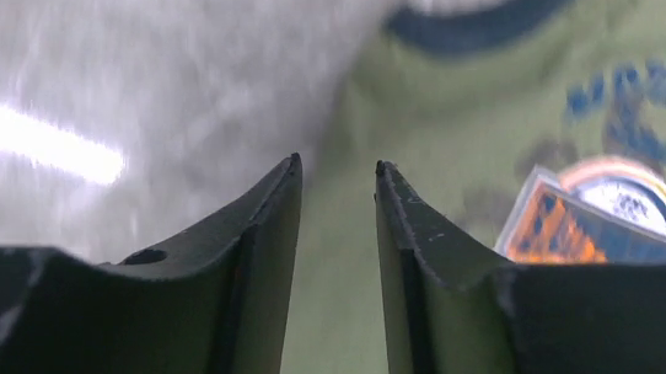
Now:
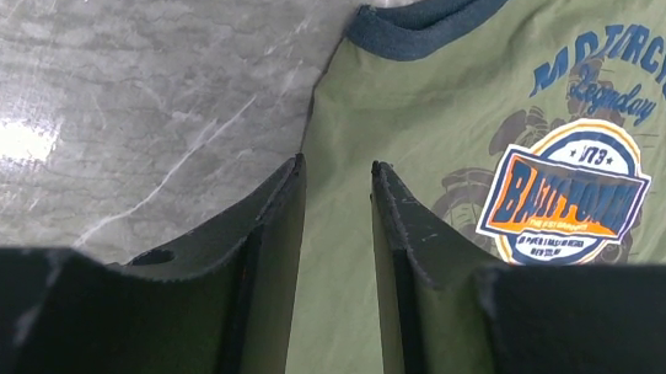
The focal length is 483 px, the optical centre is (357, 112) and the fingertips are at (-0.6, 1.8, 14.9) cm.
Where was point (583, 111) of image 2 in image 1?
[619, 153]
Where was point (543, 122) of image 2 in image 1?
[575, 155]
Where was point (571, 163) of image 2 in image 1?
[604, 209]
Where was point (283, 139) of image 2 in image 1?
[308, 124]
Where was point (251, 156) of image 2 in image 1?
[275, 134]
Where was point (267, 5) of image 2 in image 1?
out of view
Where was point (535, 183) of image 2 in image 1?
[561, 222]
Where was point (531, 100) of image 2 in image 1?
[563, 128]
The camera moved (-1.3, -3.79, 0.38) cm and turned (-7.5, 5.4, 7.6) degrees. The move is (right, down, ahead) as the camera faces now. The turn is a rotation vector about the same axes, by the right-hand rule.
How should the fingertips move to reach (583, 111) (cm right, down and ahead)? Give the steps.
Same point in image 1: (619, 153)
Lens distortion: small
Without the rotation = (619, 153) rotated by (7.5, -5.4, -7.6) degrees = (562, 59)
Shift in y = 59 − 111 = -52 px
Pixels from centre = 59 − 112 = -53 px
Depth = (focal length × move down − pixels from centre × move ahead) / shift = (483 × (-3.79) − (-53) × 0.38) / (-52) = (-1830.57 − (-20.14)) / (-52) = -1810.43 / (-52) = 34.8 cm
Right of the camera = (x − centre x) × depth / focal length = (583 − 357) × 34.8 / 483 = 16.3 cm
Down from the camera = (y − centre y) × depth / focal length = (111 − 112) × 34.8 / 483 = -0.1 cm
From the fingertips = (right, down, depth) − fingertips = (16.3, -0.1, 34.8) − (-0.6, 1.8, 14.9) = (16.9, -1.9, 19.9) cm
Would closing now pinch that exact spot? no
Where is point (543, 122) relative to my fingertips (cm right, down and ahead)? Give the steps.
Same point in image 1: (575, 155)
Lens distortion: small
Without the rotation = (575, 155) rotated by (7.5, -5.4, -7.6) degrees = (522, 66)
Shift in y = 66 − 122 = -56 px
Pixels from centre = 66 − 112 = -46 px
Depth = (focal length × move down − pixels from centre × move ahead) / shift = (483 × (-3.79) − (-46) × 0.38) / (-56) = (-1830.57 − (-17.48)) / (-56) = -1813.09 / (-56) = 32.4 cm
Right of the camera ≈ 12.6 cm
Down from the camera ≈ 0.7 cm
From the fingertips = (right, down, depth) − fingertips = (12.6, 0.7, 32.4) − (-0.6, 1.8, 14.9) = (13.2, -1.1, 17.5) cm
Would closing now pinch that exact spot? no
